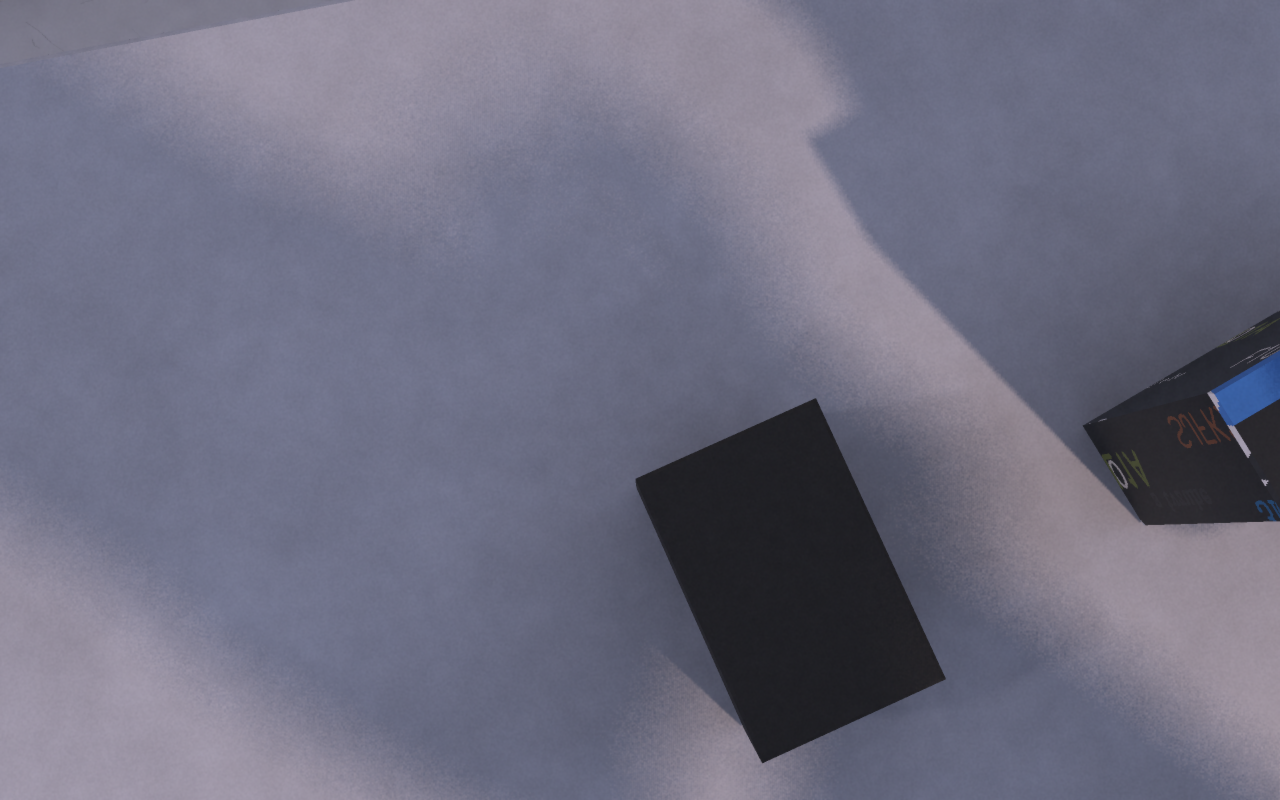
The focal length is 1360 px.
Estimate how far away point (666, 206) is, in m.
0.337
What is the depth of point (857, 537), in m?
0.277
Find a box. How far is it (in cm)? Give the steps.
Position in the image: (788, 580)
Edges: (723, 439), (852, 721)
Span in pixels = √((852 - 723)² + (721 - 439)²) = 310 px
True span ≈ 6.2 cm
Depth = focal length · true span / span in pixels = 1360 · 6.2 / 310 = 27.2 cm
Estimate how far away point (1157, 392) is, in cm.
30.7
